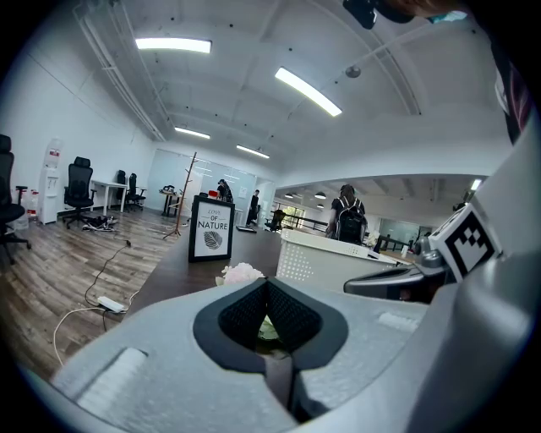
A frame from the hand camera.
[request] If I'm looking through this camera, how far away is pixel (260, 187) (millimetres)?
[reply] ~5543 millimetres
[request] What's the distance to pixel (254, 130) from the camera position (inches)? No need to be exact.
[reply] ~159 inches
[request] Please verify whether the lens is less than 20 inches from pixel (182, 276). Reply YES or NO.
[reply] YES
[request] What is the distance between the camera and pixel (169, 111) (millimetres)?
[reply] ~2991 millimetres
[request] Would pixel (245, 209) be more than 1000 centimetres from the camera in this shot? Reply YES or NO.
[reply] NO
